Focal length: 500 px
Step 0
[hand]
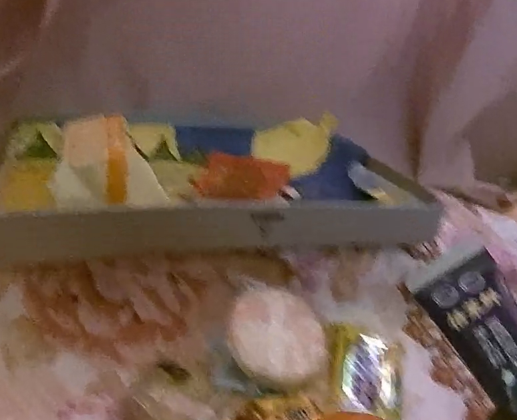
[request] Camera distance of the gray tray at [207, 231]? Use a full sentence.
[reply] From where the picture was taken, the gray tray at [207, 231] is about 32.0 centimetres away.
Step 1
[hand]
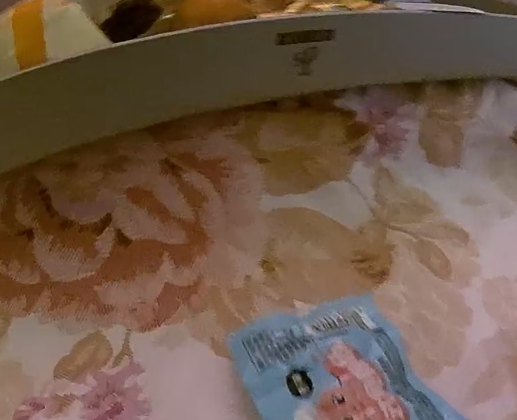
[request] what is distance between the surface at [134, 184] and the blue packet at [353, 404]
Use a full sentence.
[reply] The direct distance between the surface at [134, 184] and the blue packet at [353, 404] works out to 13.1 centimetres.
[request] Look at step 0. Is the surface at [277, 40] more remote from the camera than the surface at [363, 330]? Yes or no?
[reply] yes
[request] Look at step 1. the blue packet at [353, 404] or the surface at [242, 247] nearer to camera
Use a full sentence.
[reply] From the camera's viewpoint, the closer of the blue packet at [353, 404] and the surface at [242, 247] is the blue packet at [353, 404].
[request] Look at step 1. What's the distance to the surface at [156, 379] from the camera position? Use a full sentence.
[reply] The surface at [156, 379] lies at roughly 17.6 centimetres from the camera.
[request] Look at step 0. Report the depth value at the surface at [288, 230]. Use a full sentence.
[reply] Measured from the camera, the surface at [288, 230] is 34.3 centimetres away.
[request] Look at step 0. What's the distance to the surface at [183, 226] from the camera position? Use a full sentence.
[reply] The surface at [183, 226] has a depth from the camera of 31.2 centimetres.
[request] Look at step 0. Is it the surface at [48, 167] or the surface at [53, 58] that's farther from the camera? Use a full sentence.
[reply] Between the surface at [48, 167] and the surface at [53, 58], the more distant from the lens is the surface at [53, 58].
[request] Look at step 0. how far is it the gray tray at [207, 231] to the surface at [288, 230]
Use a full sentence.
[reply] Taking depth into account, the gray tray at [207, 231] and the surface at [288, 230] are 5.8 centimetres apart.
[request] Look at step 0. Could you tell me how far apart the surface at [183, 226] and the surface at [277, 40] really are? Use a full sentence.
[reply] Between the surface at [183, 226] and the surface at [277, 40], the distance is 35.7 centimetres.
